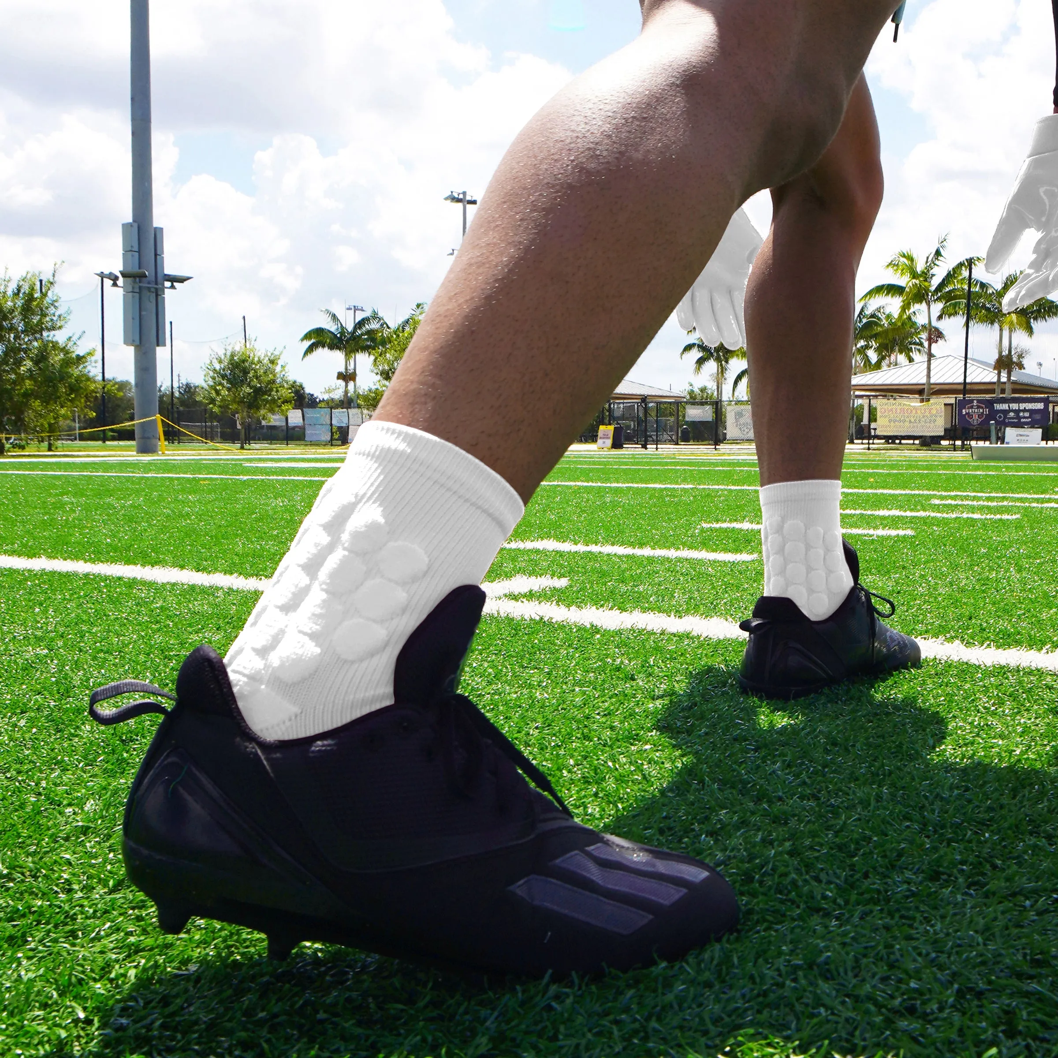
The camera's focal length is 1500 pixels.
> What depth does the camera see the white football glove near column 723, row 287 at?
About 1360 mm.
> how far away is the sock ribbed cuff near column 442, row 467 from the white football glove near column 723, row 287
~699 mm
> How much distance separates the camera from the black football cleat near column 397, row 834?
It's 721 mm away.
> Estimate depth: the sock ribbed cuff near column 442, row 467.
It's 723 mm away.
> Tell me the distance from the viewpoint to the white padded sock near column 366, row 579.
The white padded sock near column 366, row 579 sits about 724 mm away.
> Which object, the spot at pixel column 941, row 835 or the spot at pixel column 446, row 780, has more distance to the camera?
Looks like the spot at pixel column 941, row 835.
